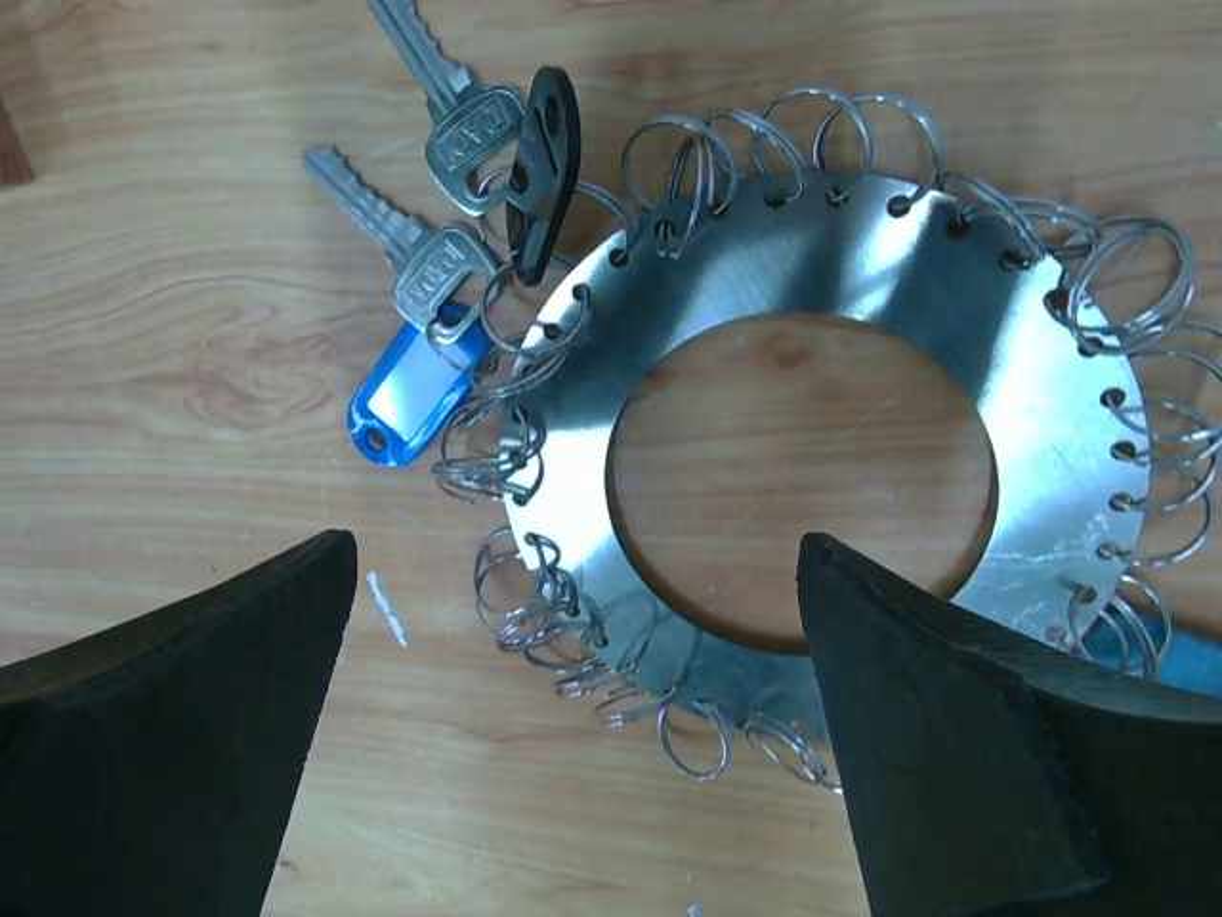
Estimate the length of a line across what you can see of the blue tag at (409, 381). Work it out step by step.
True size: about 2.2 cm
Edges: (378, 359), (451, 411)
Size in the image = sqrt((451 - 378)^2 + (411 - 359)^2) = 90 px
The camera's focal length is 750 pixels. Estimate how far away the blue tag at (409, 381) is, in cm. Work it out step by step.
Depth = focal length * true size / size in the image = 750 * 2.2 / 90 = 18.3 cm
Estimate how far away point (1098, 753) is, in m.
0.060
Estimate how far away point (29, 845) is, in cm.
6.6
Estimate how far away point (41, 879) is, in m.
0.069
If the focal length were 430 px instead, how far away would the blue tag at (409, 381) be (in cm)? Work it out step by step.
Depth = focal length * true size / size in the image = 430 * 2.2 / 90 = 10.5 cm
